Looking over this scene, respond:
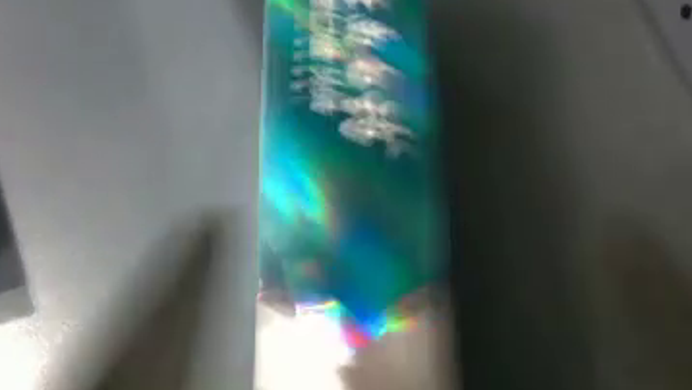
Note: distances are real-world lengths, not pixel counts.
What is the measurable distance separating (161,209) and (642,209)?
0.158 metres

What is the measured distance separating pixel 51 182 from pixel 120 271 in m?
0.033

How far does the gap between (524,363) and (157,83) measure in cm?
14.2

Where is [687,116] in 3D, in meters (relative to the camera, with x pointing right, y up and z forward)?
(0.126, 0.029, 0.241)

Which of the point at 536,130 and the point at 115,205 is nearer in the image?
the point at 115,205

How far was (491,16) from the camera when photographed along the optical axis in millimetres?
243

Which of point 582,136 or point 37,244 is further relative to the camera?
point 582,136

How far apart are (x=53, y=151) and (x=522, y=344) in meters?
0.148

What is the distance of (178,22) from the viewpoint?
0.215 metres

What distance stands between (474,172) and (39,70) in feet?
0.455

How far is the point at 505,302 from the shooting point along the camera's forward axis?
19.1 centimetres

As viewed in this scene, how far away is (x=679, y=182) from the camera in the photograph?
22.6cm

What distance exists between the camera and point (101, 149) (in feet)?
0.621

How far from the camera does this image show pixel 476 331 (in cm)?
18.6

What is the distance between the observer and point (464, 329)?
0.186 m

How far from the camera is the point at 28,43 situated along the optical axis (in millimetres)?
198

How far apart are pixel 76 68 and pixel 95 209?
0.160 feet

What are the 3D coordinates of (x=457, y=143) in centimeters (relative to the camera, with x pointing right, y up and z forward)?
(3.6, 1.6, 21.5)

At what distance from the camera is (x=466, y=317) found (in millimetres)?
188

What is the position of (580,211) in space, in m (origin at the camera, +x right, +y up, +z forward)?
(0.077, -0.006, 0.212)
